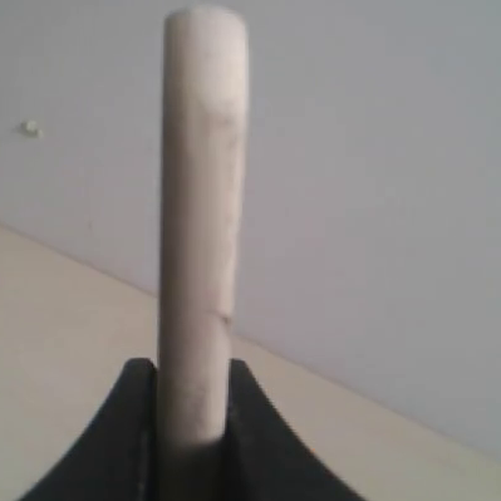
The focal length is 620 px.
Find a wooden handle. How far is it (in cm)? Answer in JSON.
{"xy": [205, 93], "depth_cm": 7.6}
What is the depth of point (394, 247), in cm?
49.2
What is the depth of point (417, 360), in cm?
51.4
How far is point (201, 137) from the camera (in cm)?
7.7
